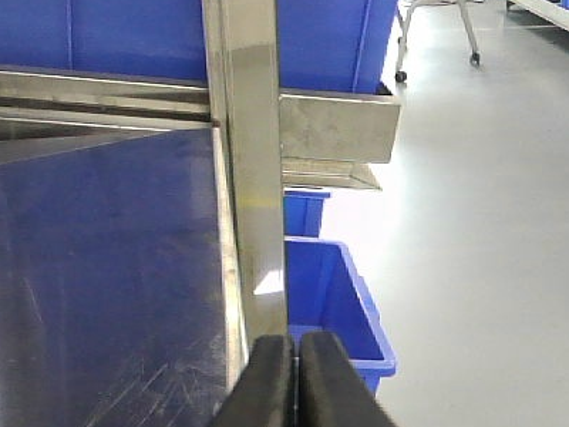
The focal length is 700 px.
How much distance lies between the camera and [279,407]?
0.301ft

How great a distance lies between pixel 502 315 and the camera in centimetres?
162.5

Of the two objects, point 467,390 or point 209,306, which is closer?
point 209,306

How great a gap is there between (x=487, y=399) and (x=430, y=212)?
79.5 centimetres

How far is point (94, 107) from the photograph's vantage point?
0.68 m

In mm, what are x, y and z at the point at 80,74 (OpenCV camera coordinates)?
(-195, -132, 676)

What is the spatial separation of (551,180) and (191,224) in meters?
2.02

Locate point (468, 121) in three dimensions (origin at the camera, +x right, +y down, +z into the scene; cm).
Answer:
(72.4, -36.1, 277.8)

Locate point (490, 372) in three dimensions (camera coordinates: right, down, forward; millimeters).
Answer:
(420, 326, 1450)

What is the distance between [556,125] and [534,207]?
2.425 feet

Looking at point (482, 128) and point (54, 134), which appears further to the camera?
point (482, 128)

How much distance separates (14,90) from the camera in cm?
66.8

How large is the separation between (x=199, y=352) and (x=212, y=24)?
1.116 feet

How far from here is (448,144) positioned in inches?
101.40

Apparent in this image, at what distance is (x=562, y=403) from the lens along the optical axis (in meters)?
1.37

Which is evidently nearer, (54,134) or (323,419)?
(323,419)

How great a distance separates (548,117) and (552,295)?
50.96 inches

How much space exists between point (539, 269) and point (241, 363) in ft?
5.21

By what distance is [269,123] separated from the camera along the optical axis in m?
0.65

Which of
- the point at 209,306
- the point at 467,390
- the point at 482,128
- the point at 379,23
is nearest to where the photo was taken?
the point at 209,306

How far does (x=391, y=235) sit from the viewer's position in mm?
1969

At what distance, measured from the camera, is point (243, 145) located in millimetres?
660

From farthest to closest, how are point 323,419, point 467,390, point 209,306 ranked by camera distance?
point 467,390, point 209,306, point 323,419
